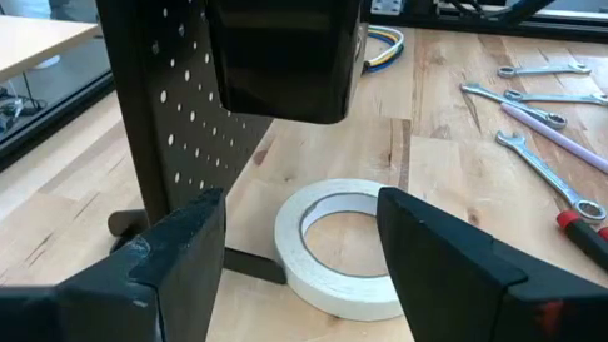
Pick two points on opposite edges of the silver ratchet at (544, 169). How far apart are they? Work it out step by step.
True size ≈ 12.1 cm
Opposite edges: (501, 132), (602, 220)
Apparent size = √((602 − 501)² + (220 − 132)²) = 134 px
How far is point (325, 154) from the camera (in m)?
0.391
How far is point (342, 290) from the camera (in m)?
0.244
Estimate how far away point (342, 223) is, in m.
0.313
